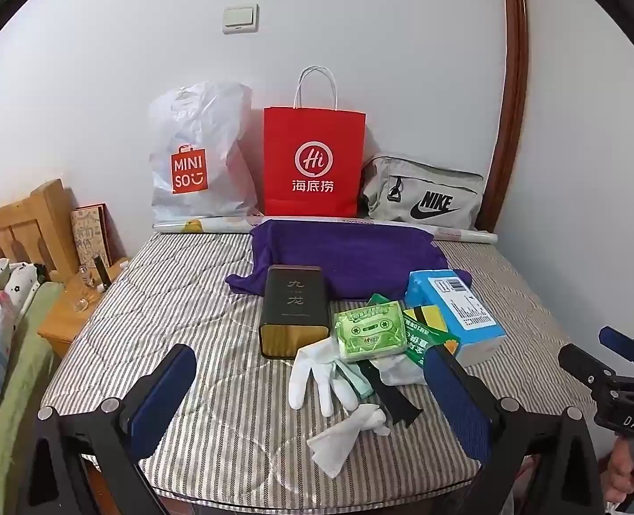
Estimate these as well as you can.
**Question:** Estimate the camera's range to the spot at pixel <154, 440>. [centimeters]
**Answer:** The depth is 6.0 cm.

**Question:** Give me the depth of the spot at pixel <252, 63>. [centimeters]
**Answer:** I'd say 53.3 cm.

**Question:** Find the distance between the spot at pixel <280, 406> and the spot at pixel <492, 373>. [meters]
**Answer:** Straight line: 0.292 m.

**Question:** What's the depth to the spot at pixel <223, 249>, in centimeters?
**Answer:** Approximately 52.8 cm.

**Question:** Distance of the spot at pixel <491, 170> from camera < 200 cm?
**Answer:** Yes.

